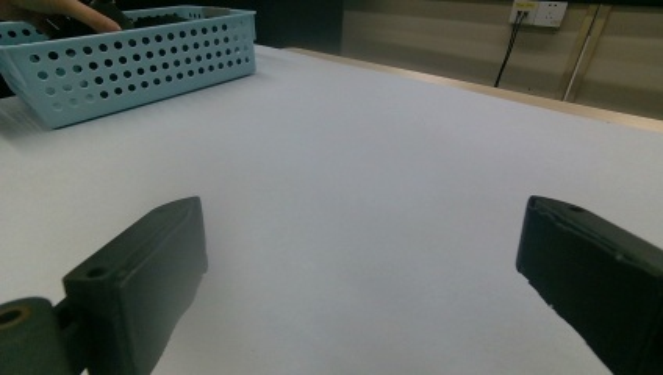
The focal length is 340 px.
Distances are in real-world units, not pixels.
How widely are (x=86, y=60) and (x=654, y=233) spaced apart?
496mm

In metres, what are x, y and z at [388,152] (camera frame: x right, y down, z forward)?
(0.052, -0.032, 0.303)

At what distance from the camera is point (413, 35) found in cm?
153.3

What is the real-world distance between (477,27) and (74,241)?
1.537 metres

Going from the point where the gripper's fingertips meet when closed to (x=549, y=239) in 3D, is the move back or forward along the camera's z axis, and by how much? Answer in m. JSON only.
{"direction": "back", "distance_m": 0.031}

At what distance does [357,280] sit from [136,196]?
0.180 meters

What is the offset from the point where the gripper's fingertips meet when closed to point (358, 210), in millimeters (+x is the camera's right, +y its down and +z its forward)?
(11, 7, 124)

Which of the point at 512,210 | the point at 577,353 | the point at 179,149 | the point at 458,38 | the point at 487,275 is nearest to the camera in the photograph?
the point at 577,353

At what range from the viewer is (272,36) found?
1098mm

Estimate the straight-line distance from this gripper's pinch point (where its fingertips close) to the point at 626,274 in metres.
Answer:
0.068

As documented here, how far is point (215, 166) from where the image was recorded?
0.946 feet

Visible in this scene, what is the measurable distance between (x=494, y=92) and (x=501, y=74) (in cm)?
106.2

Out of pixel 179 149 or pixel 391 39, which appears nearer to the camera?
pixel 179 149

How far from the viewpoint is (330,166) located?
28.5cm

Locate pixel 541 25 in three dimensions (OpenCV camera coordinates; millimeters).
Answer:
(770, -592, 1224)

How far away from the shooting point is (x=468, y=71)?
1.463 m

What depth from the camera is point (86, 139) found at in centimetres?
33.4

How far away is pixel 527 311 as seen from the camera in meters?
0.168

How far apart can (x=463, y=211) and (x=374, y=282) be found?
0.090 metres

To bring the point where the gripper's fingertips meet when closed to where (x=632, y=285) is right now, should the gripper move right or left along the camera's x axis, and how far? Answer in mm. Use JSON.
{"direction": "right", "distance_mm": 48}

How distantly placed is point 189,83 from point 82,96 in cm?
12.0

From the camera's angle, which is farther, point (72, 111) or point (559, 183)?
point (72, 111)

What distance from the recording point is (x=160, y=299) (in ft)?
0.216

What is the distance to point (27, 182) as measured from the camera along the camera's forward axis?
273 mm

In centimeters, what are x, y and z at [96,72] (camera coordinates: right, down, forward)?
(-24.6, -12.2, 35.4)

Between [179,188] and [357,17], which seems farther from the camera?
[357,17]

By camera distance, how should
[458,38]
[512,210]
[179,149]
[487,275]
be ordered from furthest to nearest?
1. [458,38]
2. [179,149]
3. [512,210]
4. [487,275]
